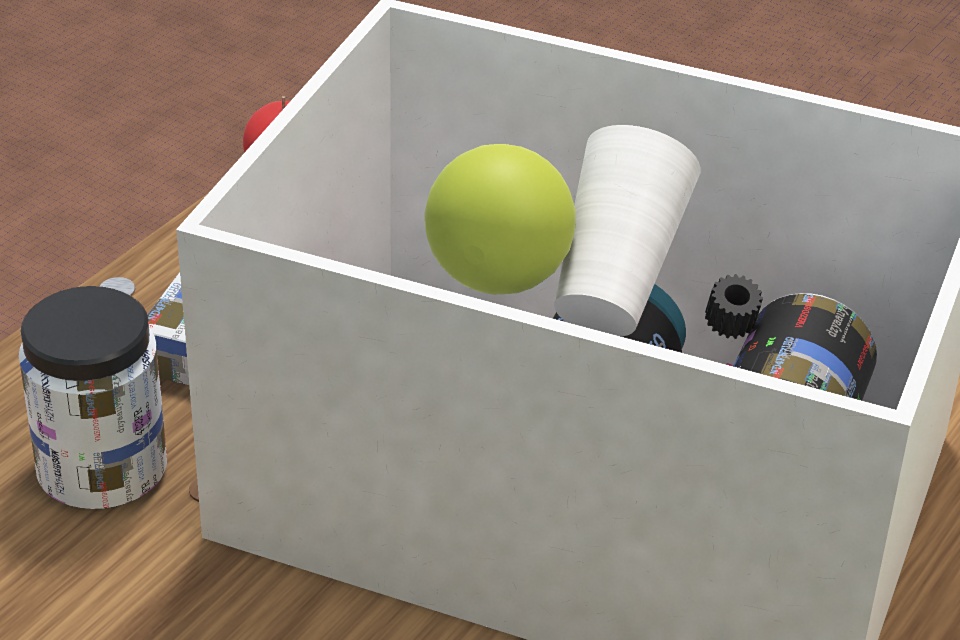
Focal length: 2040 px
Distance from camera to the cup at (623, 225): does it exceed 0.52 m? yes
Distance from camera to the gear at (733, 306): does it exceed 3 m? no
Distance from camera to the jar at (93, 397): does it exceed 2 m? no
Distance from camera to the spot at (812, 586): does it exceed 0.7 m? yes
